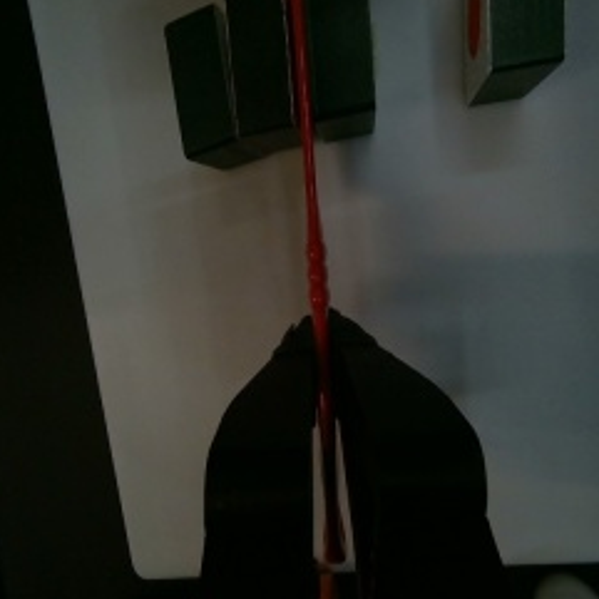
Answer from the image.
the depth at the spot at x=538, y=244? Answer in mm. Digits only.
Answer: 151
depth of the spot at x=520, y=95
Answer in mm. Digits only.
Answer: 141
please estimate depth for the spot at x=401, y=219
Answer in mm. Digits only.
Answer: 162
How long would a straight line from the spot at x=538, y=244 to the spot at x=438, y=160 be? Answer in mm. Digits only.
Answer: 46
